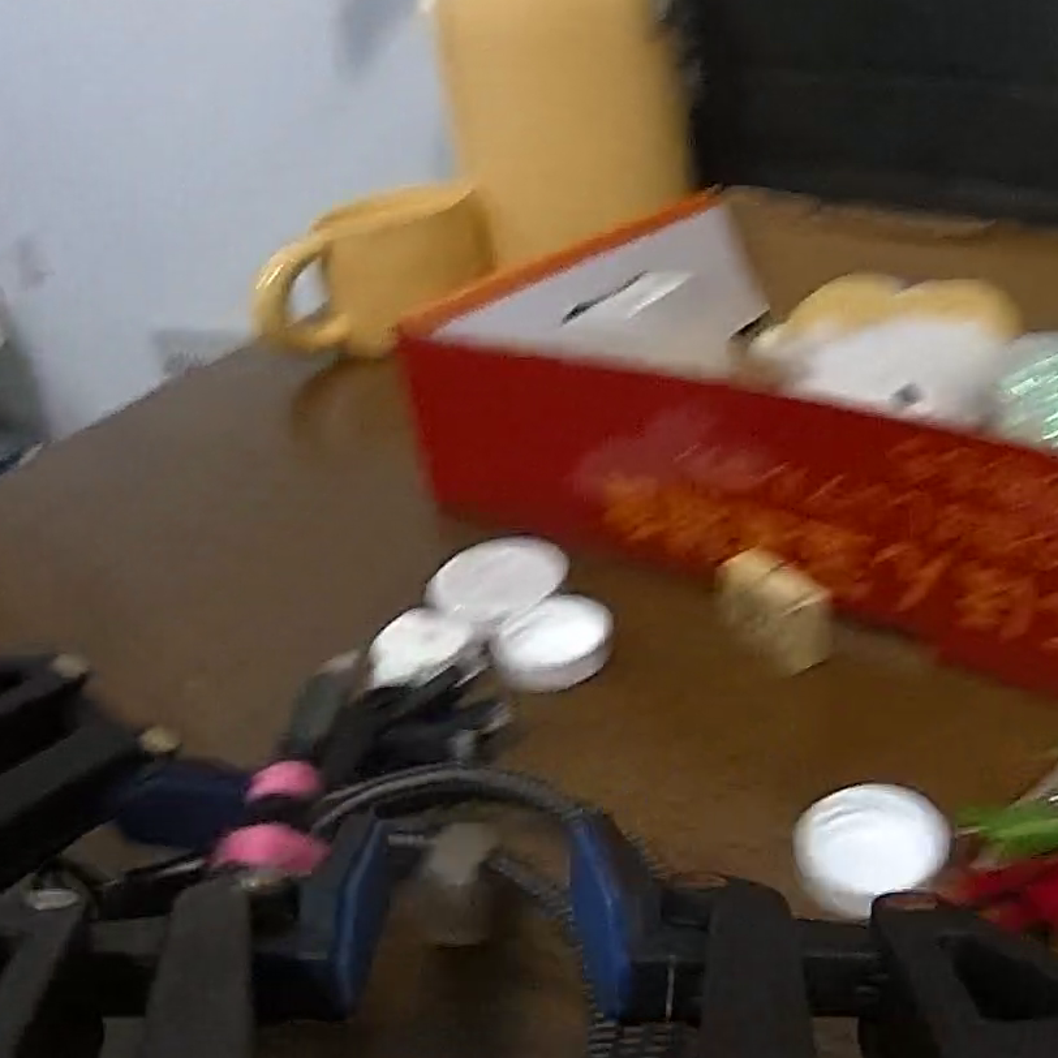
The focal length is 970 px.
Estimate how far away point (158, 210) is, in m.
1.190
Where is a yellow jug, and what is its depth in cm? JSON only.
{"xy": [558, 71], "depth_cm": 46.6}
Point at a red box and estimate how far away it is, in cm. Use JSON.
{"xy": [871, 514], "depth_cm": 23.0}
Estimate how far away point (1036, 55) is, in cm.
40.3
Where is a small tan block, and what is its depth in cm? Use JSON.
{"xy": [779, 605], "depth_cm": 24.2}
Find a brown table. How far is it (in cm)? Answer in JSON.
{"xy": [219, 514], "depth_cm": 39.4}
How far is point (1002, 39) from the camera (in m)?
0.412
